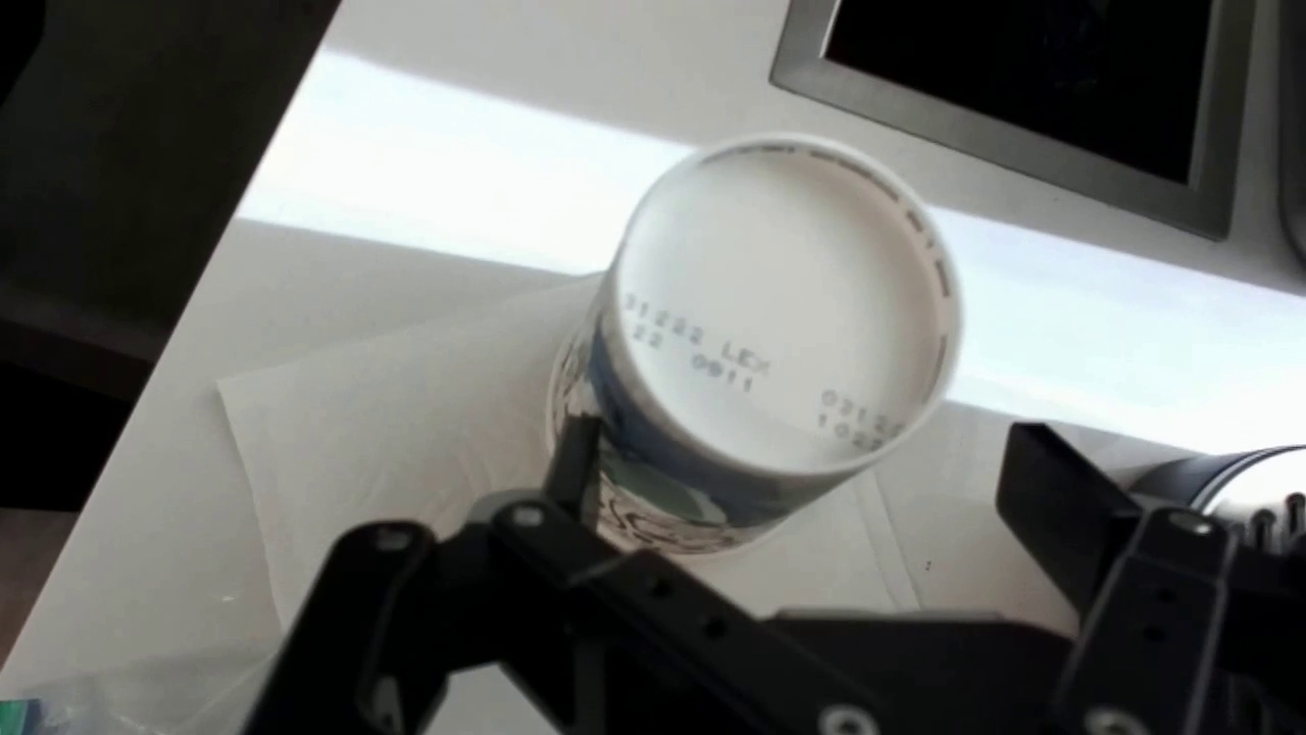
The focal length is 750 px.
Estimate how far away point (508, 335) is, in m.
0.244
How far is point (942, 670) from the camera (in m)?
0.087
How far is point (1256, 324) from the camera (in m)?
0.281
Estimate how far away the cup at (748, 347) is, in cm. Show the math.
Physical size ≈ 5.7 cm
Edge pixels: (647, 192), (837, 484)
Size in pixels = √((837 − 647)² + (484 − 192)²) = 348 px
Distance = focal length × physical size / size in pixels = 750 × 5.7 / 348 = 12.3 cm
